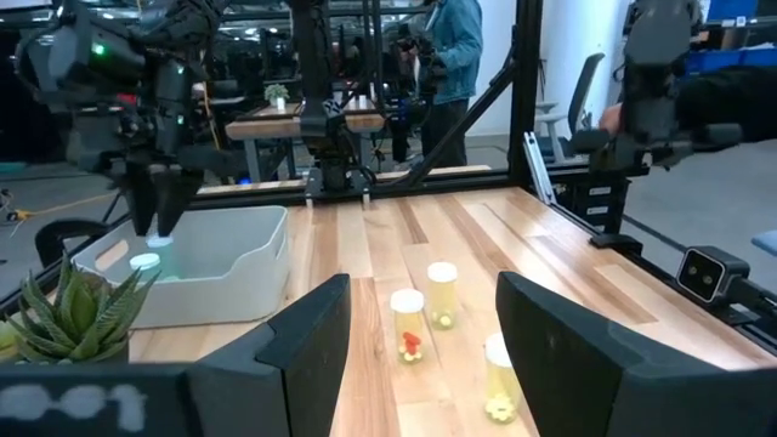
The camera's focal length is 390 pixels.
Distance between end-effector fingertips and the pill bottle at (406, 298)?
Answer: roughly 0.22 m
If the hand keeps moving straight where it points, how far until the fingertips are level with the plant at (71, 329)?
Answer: roughly 0.14 m
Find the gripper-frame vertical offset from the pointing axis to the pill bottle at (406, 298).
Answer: 0.11 m down
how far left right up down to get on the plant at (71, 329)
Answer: 0.24 m left; 0.11 m down
